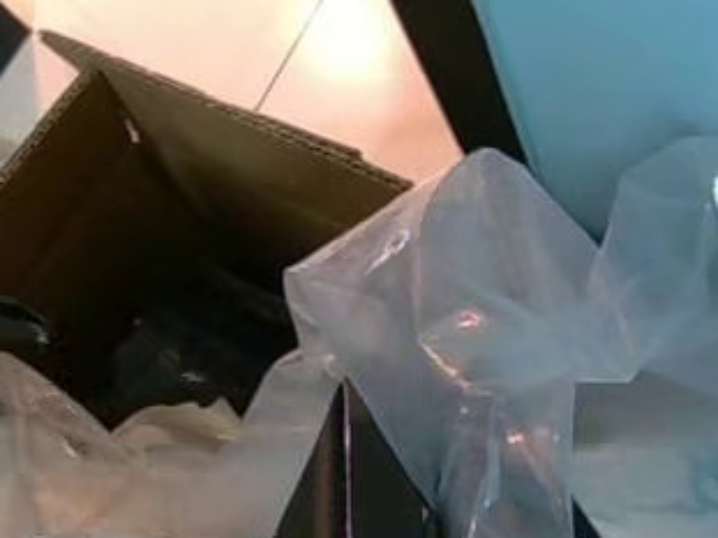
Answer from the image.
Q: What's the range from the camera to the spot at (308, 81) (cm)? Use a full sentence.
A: Measured from the camera, the spot at (308, 81) is 108.1 cm away.
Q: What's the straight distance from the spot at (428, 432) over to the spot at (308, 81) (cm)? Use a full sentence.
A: From the spot at (428, 432) to the spot at (308, 81) it is 101.8 cm.
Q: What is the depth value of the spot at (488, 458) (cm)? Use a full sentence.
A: Seen from the camera, the spot at (488, 458) lies at a depth of 8.6 cm.
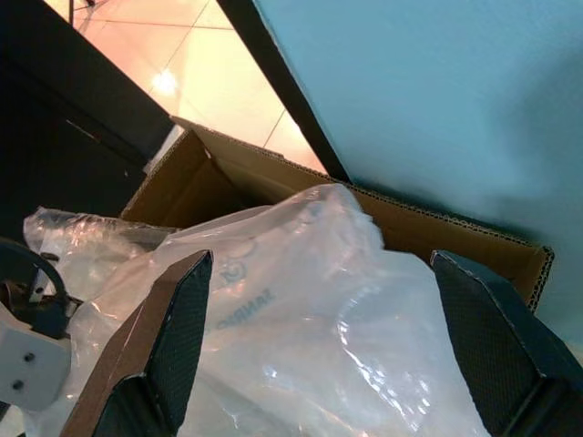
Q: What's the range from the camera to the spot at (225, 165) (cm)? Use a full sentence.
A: Measured from the camera, the spot at (225, 165) is 53.6 cm away.
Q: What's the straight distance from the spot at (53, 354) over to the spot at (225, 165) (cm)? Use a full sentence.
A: From the spot at (53, 354) to the spot at (225, 165) it is 36.2 cm.
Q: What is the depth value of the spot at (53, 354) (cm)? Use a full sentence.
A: Seen from the camera, the spot at (53, 354) lies at a depth of 21.0 cm.
